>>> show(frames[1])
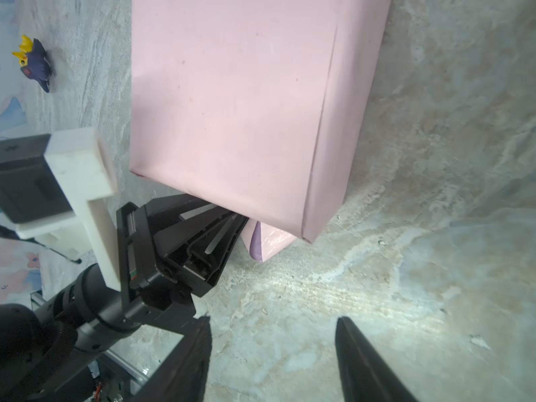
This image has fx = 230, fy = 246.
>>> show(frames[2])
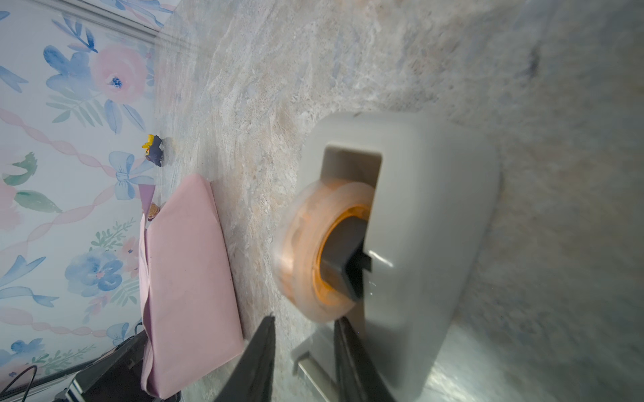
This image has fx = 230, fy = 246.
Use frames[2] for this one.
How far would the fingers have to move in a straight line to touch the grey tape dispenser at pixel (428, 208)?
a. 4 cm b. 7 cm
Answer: b
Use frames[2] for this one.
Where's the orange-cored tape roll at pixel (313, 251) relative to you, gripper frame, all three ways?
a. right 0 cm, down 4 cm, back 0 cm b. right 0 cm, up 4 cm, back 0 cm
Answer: b
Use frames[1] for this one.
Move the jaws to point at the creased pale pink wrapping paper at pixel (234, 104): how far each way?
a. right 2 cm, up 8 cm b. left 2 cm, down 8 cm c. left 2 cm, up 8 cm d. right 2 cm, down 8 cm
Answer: c
